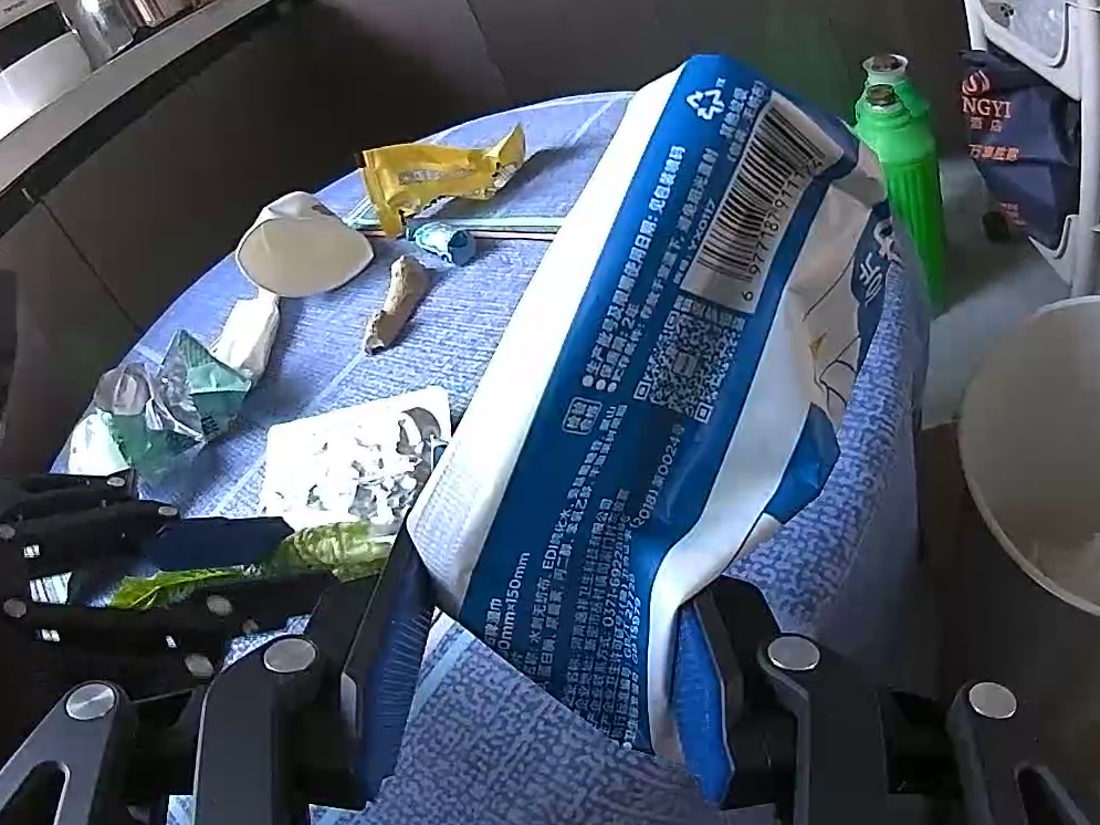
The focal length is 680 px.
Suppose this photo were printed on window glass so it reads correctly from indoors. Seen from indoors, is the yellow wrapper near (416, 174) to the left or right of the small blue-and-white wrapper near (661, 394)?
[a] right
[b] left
b
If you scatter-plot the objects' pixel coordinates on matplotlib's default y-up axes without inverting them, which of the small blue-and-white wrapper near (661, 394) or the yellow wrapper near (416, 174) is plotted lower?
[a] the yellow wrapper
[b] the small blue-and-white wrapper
a
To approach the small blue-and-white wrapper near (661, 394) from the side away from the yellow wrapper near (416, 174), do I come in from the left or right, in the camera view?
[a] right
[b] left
a
